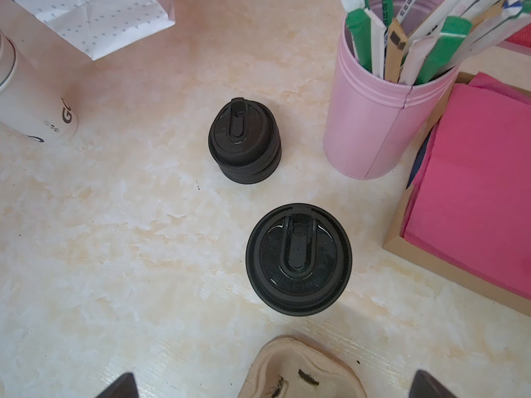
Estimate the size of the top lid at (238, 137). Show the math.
True size ≈ 7.7 cm
Opposite edges: (229, 164), (252, 101)
Apparent size = sqrt((252 - 229)^2 + (164 - 101)^2) = 67 px
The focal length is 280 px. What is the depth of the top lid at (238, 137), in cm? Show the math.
Distance = focal length * true size / apparent size = 280 * 7.7 / 67 = 32.2 cm
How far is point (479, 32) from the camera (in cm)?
17.0
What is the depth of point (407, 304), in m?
0.326
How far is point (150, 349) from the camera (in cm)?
33.3
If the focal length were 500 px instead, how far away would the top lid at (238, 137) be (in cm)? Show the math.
Distance = focal length * true size / apparent size = 500 * 7.7 / 67 = 57.5 cm
